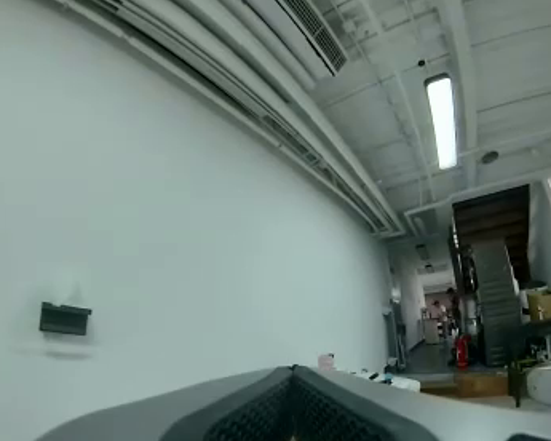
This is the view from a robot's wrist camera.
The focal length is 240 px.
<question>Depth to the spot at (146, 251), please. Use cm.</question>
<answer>The camera is 102.6 centimeters from the spot at (146, 251).</answer>
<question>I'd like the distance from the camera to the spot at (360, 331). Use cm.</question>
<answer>256.0 centimeters from the camera.</answer>
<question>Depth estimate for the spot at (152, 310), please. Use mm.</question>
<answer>The camera is 952 millimeters from the spot at (152, 310).</answer>
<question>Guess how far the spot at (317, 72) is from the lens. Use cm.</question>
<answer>Around 161.3 centimeters.</answer>
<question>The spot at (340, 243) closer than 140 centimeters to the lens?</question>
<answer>No</answer>
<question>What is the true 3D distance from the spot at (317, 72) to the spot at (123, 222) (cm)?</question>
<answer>I get 157.0 centimeters.</answer>
